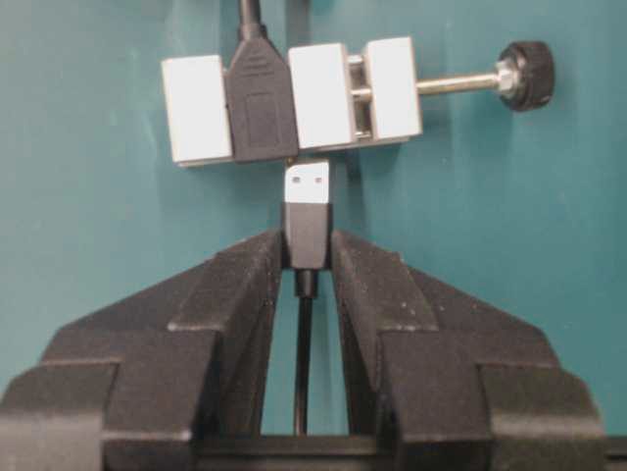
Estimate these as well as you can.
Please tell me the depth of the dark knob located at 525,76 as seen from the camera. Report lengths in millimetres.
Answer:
Somewhere near 173 mm.
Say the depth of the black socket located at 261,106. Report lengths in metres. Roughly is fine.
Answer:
Roughly 0.16 m.
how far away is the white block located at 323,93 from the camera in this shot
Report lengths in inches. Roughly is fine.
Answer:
I'd say 7 in.
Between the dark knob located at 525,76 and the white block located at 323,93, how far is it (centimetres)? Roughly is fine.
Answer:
I get 6 cm.
